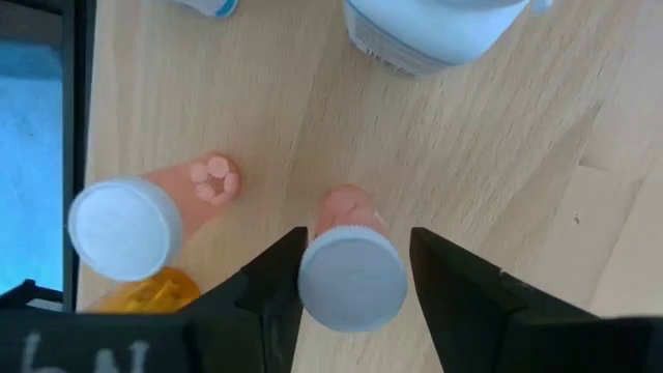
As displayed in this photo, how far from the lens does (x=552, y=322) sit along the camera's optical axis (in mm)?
48

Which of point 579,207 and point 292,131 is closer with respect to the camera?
point 292,131

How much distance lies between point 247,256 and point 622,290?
0.207 meters

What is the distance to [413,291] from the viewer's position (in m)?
0.149

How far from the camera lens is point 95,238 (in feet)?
0.274

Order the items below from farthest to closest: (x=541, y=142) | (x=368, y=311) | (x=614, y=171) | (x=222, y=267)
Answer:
1. (x=614, y=171)
2. (x=222, y=267)
3. (x=541, y=142)
4. (x=368, y=311)

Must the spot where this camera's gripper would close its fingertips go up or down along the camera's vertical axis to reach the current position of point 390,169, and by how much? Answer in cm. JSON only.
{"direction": "up", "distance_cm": 2.5}

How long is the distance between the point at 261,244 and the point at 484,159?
100 millimetres

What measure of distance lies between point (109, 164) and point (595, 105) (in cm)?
19.7

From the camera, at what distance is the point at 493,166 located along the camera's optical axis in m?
0.134

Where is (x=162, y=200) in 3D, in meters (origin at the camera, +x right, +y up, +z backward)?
(-0.043, -0.004, -0.084)

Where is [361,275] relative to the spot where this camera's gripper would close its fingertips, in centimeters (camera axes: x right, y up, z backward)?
(-0.4, -0.2, 3.3)

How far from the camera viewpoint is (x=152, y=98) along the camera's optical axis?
0.446 ft

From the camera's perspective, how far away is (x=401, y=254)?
5.71 inches

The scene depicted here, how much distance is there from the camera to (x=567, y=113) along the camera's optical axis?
0.418 feet

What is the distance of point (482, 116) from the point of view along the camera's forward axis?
13.0 centimetres

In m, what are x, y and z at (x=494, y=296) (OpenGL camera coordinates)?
(0.030, -0.021, -0.063)

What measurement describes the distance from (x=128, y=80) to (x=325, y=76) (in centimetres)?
7.9

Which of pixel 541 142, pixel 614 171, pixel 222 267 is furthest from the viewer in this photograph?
pixel 614 171

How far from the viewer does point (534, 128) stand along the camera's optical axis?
0.425ft

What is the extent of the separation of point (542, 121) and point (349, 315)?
0.107m

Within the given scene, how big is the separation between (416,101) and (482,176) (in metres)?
0.040

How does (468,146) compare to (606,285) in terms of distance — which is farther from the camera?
(606,285)

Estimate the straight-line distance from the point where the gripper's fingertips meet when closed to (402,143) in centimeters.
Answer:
4.7

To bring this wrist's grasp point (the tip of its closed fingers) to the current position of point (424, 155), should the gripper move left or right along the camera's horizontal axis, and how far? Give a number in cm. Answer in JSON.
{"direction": "right", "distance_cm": 2.6}

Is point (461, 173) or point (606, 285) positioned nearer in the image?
point (461, 173)

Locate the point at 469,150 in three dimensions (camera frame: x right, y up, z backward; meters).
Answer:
(0.054, 0.014, -0.133)
